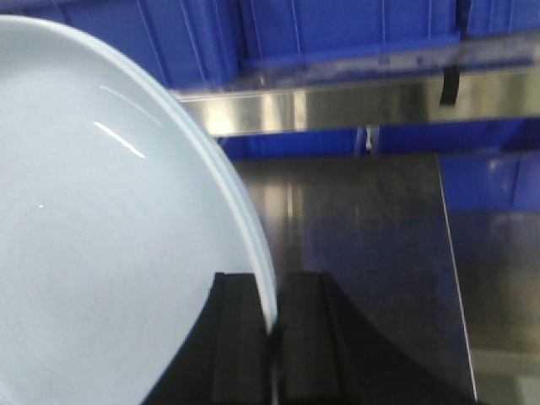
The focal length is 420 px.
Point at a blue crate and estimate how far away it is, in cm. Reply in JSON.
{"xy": [288, 31], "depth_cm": 63.0}
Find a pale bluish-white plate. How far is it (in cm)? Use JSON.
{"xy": [124, 206], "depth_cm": 13.5}
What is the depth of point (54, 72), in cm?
12.7
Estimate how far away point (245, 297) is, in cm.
10.0
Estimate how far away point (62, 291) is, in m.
0.15
